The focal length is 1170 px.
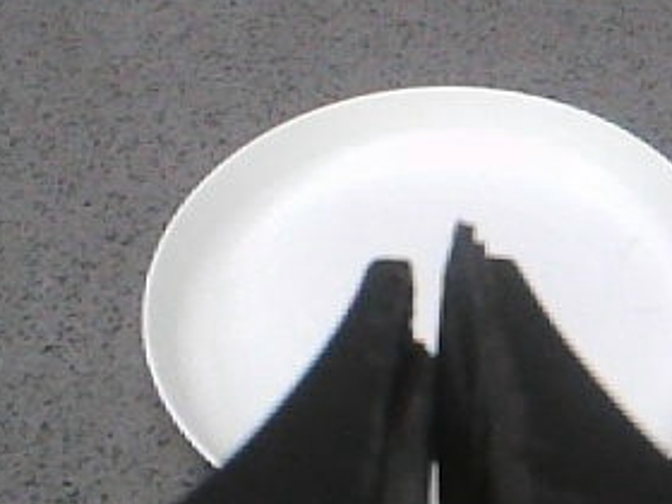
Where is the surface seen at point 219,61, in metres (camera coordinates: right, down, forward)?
(-0.050, -0.080, 0.498)

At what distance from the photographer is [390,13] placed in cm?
51.4

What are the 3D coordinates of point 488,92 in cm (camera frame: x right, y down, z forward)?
(5.7, -5.9, 43.6)

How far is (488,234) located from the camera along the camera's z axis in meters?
0.41

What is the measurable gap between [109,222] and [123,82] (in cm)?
8.3

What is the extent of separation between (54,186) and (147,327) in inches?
4.21

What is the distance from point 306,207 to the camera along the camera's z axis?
42.5 cm

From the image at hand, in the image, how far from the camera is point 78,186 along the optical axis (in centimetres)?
45.1

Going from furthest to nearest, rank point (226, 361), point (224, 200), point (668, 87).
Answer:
point (668, 87) > point (224, 200) > point (226, 361)

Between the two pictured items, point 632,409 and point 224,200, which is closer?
point 632,409

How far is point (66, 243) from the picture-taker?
42.9cm

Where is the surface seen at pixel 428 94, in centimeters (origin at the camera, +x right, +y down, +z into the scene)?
(3.4, -5.9, 44.0)

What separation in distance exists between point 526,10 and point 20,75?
0.714 feet

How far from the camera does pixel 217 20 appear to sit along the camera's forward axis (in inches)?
20.48

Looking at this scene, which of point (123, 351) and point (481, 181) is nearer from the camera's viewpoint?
point (123, 351)

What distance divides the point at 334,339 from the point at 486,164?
13.14 inches

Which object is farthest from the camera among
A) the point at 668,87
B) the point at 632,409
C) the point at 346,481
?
the point at 668,87

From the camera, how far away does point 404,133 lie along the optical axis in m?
0.44

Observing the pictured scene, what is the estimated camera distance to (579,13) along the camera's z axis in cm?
50.1

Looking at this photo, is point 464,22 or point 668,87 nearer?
point 668,87

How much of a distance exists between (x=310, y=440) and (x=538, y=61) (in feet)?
1.35

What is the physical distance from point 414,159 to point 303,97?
0.07 metres

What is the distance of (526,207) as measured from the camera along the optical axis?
0.42m
